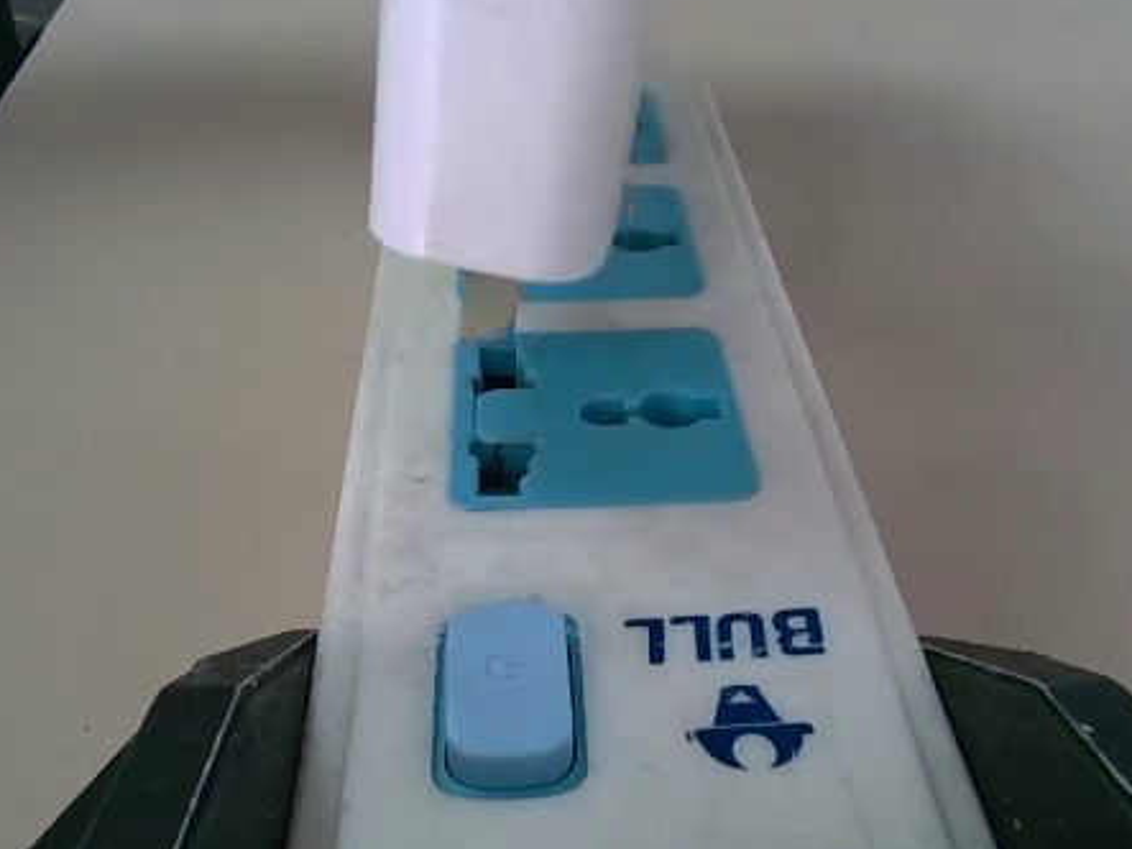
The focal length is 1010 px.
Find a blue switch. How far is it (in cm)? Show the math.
Location: (502, 696)
Endpoints: (435, 699), (581, 699)
Size in the image = 581 - 435 = 146 px
Physical size ≈ 1.2 cm
Distance from the camera = focal length · physical size / size in the image = 1010 · 1.2 / 146 = 8.3 cm
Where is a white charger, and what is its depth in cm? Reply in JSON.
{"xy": [502, 103], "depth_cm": 8.7}
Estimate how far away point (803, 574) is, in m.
0.093
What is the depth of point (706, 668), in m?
0.085
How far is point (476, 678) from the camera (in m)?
0.082
